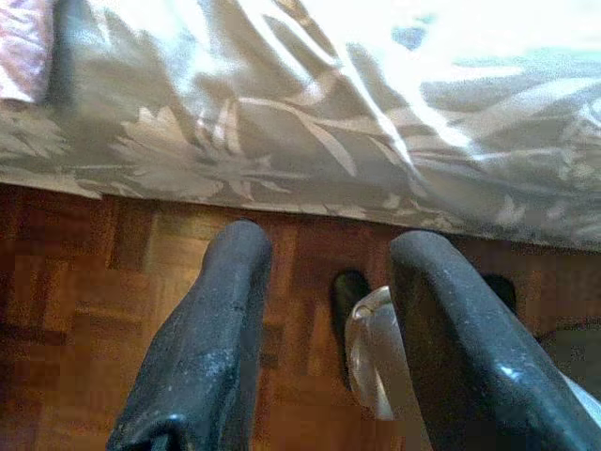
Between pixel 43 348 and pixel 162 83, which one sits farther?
pixel 43 348

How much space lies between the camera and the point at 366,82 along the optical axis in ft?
0.752

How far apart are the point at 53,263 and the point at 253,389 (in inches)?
29.45

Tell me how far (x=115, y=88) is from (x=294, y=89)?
12.1 centimetres

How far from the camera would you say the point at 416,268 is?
84 millimetres

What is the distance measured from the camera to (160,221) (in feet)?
2.168

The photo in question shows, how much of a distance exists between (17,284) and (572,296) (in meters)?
0.977

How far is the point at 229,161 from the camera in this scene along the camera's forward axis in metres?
0.287

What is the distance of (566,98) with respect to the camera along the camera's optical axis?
8.93 inches

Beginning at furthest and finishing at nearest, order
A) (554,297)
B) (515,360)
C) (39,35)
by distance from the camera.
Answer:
(554,297), (39,35), (515,360)

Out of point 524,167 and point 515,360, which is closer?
point 515,360

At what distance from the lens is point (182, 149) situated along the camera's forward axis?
28.1cm

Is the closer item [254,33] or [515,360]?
[515,360]

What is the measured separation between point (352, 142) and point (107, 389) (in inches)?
25.49

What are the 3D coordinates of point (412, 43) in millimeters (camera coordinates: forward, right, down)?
(228, 70, -112)

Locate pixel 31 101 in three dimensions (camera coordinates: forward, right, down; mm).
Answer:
(236, -167, -78)

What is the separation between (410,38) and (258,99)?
0.101 m

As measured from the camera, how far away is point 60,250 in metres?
0.677

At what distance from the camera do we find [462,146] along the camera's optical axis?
24.7cm

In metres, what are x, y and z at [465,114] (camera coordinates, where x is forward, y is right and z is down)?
(0.237, 0.106, -0.071)

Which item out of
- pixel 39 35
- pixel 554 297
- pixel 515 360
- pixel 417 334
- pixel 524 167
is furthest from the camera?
pixel 554 297

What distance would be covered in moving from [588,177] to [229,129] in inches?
9.81

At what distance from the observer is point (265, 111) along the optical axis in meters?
0.247
